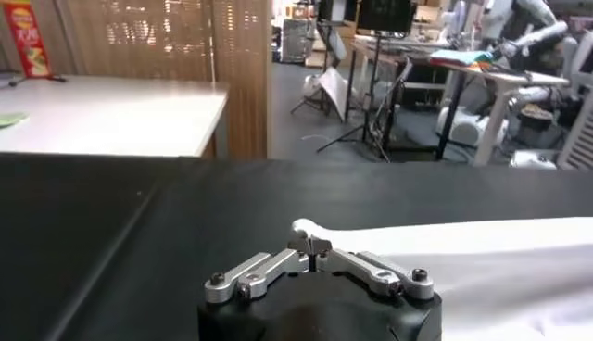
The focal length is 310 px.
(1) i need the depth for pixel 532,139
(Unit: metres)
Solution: 2.66m.
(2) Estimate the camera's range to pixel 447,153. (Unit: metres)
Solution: 2.55m.
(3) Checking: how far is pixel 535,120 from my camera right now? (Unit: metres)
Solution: 2.65m.
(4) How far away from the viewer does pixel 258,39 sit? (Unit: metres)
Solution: 0.85m.
